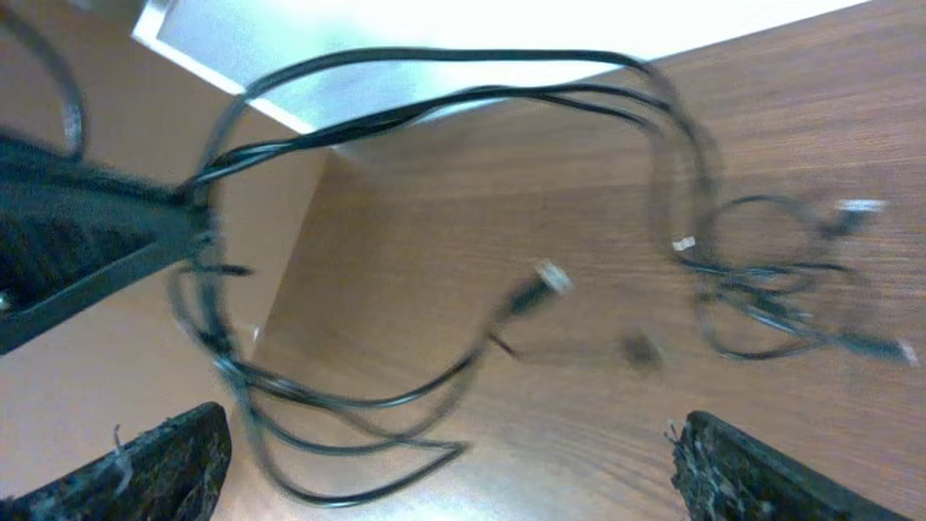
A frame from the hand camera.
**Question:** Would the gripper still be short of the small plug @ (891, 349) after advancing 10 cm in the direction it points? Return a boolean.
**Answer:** true

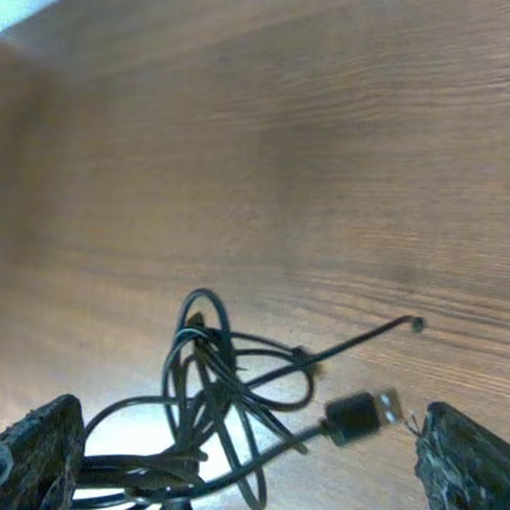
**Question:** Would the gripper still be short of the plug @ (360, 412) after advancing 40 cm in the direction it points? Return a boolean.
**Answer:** false

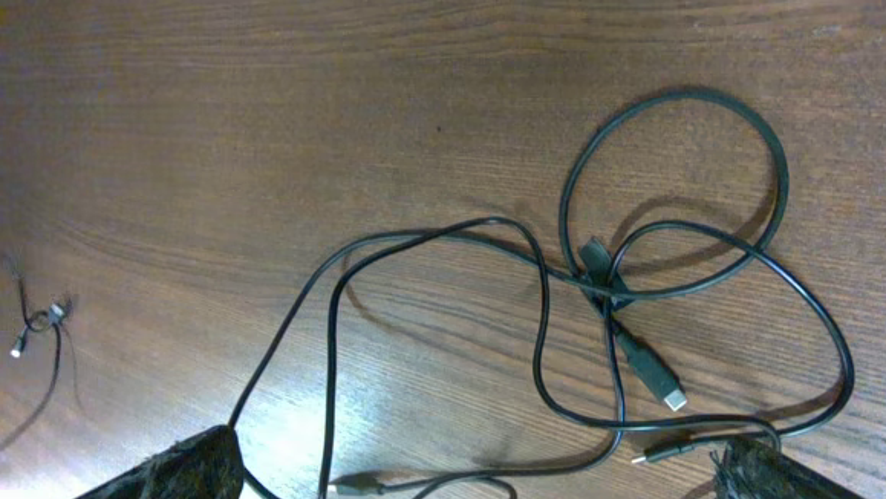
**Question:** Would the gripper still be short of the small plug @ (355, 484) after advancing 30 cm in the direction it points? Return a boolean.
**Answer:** false

